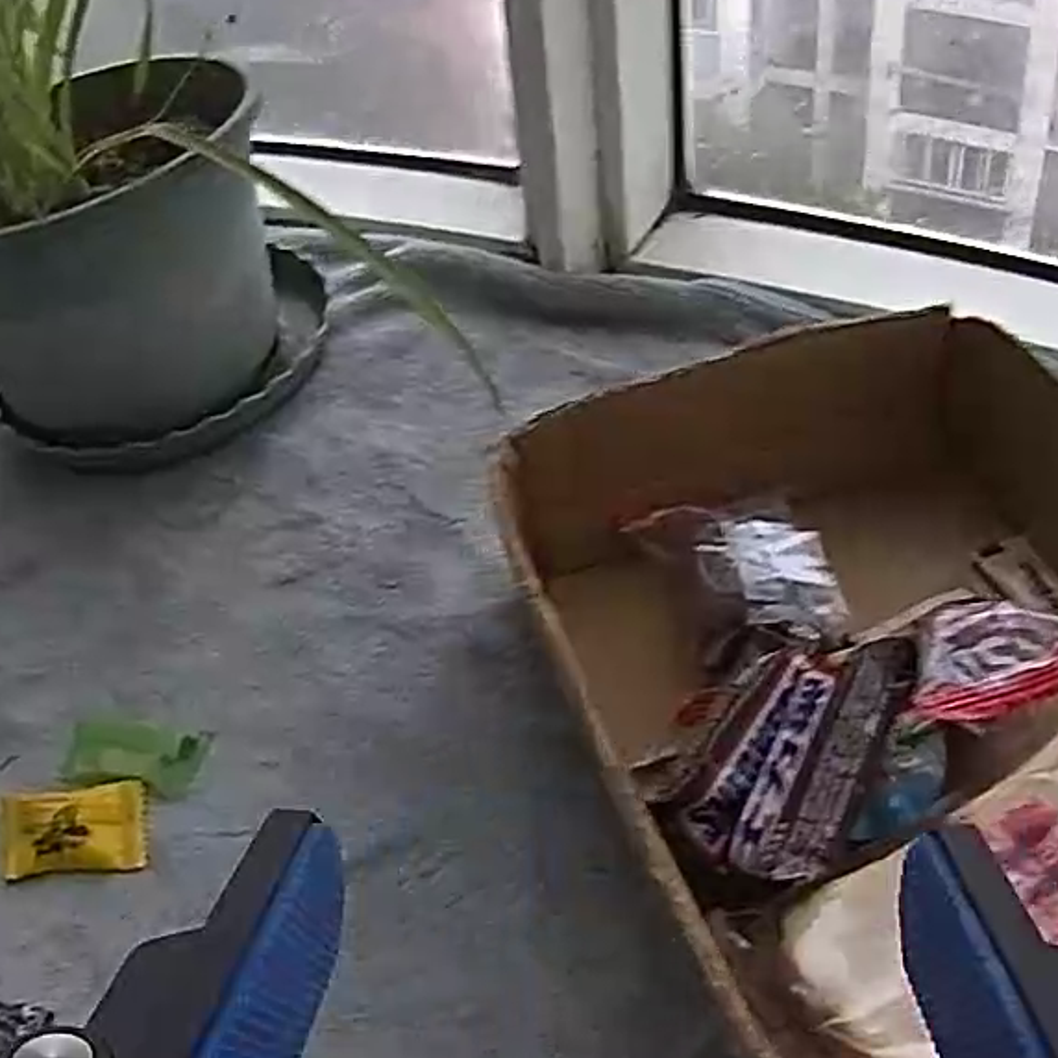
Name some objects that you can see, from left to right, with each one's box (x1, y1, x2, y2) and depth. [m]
1. green snack packet: [61, 714, 211, 799], 0.322 m
2. clear plastic snack package: [623, 507, 851, 670], 0.318 m

